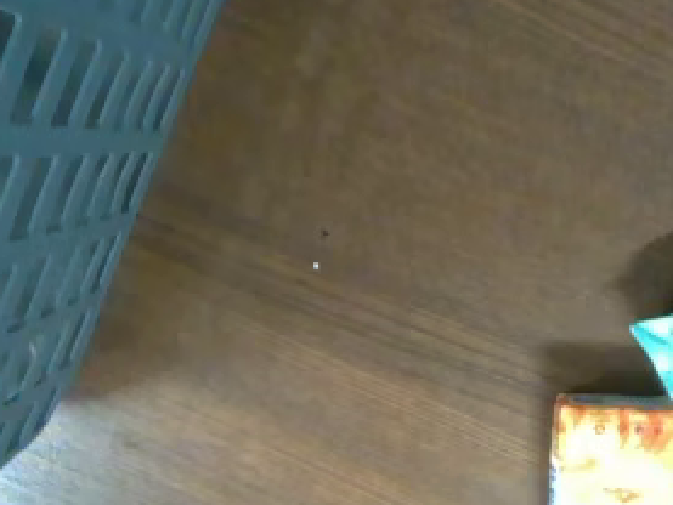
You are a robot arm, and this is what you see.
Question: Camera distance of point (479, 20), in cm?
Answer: Estimated at 35.3 cm.

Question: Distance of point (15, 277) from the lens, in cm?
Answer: 26.3 cm or so.

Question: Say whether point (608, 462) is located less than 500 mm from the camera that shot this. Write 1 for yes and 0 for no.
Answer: 1

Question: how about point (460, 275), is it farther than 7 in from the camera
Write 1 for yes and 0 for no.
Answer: 1

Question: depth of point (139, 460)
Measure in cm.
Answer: It's roughly 40.0 cm from the lens.

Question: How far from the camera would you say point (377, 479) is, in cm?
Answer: About 37.9 cm from the camera.

